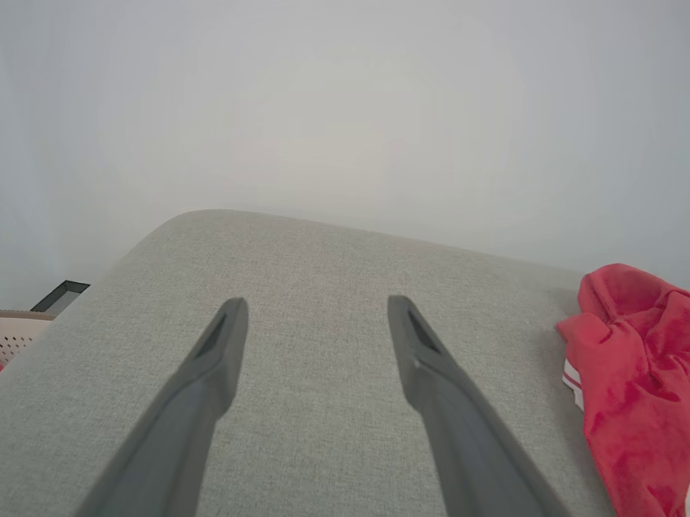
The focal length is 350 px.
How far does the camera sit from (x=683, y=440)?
0.228m

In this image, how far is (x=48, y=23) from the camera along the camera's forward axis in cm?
45.6

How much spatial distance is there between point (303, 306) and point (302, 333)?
3.6 cm

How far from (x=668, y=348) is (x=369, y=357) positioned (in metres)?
0.238

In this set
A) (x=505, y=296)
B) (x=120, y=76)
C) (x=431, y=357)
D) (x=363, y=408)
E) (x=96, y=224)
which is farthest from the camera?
(x=96, y=224)

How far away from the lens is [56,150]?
0.581 m

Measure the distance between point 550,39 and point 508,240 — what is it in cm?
34.4

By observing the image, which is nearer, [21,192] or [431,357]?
[431,357]

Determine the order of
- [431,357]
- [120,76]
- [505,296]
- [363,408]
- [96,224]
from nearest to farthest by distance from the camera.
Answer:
[431,357], [363,408], [505,296], [120,76], [96,224]

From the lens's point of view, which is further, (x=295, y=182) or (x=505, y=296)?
(x=295, y=182)

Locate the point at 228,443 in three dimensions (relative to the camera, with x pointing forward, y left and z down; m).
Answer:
(0.235, 0.078, 0.125)

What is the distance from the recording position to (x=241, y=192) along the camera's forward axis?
629mm

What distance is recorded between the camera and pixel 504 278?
409 millimetres

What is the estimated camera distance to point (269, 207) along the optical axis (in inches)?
25.44

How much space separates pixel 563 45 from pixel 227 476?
66.0cm

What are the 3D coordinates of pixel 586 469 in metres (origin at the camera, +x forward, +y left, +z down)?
(0.247, -0.167, 0.147)

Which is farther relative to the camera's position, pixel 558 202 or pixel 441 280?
pixel 558 202

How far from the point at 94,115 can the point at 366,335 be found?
58.1 centimetres

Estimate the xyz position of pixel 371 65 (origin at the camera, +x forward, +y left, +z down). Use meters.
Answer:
(0.511, -0.040, -0.287)

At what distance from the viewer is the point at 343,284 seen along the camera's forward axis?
1.219 ft

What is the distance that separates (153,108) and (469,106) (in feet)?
1.663

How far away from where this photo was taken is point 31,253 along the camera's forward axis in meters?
0.661

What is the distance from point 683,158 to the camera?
611 mm
